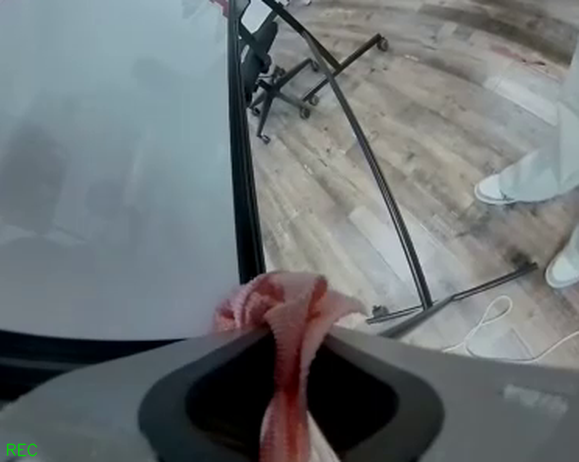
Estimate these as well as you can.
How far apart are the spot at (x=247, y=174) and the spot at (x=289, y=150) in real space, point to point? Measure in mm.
1131 millimetres

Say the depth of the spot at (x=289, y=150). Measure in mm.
1260 millimetres

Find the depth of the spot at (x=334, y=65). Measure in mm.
1014 millimetres

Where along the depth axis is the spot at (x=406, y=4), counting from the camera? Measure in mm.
904 millimetres

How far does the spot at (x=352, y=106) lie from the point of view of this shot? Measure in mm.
1029 millimetres

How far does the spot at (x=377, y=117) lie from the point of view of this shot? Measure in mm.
946 millimetres

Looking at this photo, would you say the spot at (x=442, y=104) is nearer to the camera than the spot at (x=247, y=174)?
Nope

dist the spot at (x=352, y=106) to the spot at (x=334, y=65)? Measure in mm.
244 millimetres

